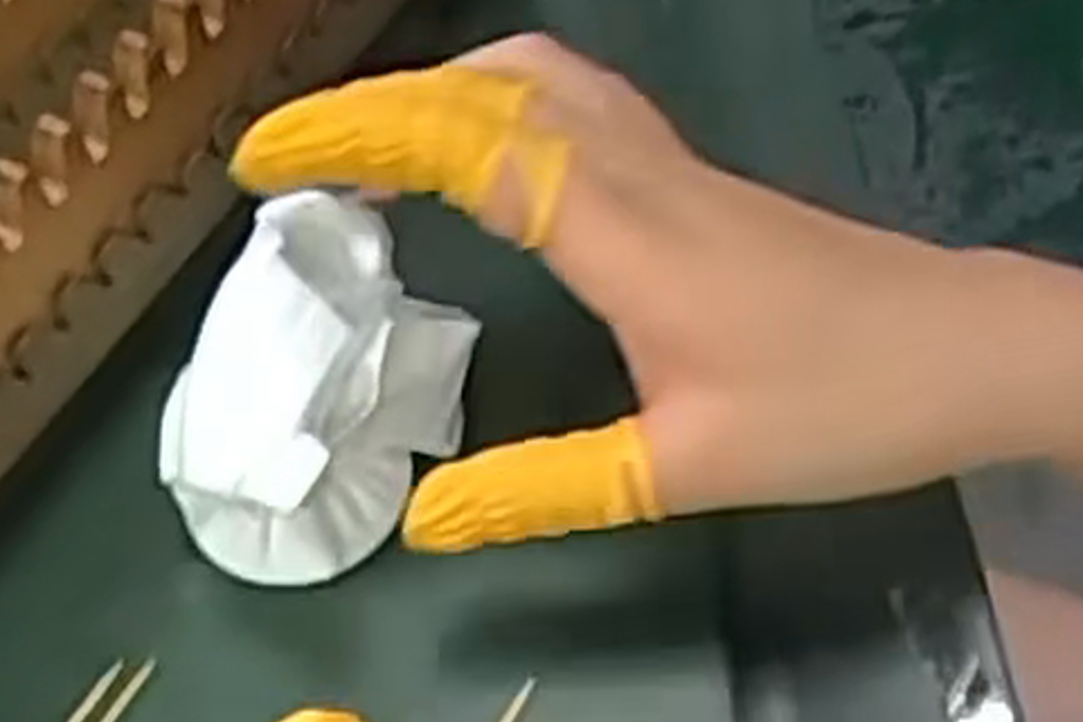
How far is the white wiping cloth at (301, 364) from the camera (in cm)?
37.5
